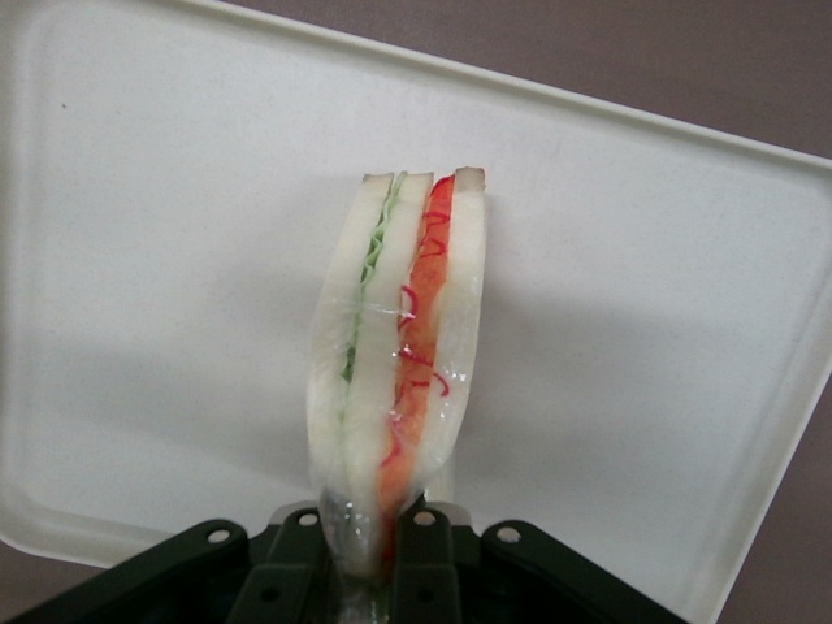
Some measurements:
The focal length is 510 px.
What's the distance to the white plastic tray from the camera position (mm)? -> 217 mm
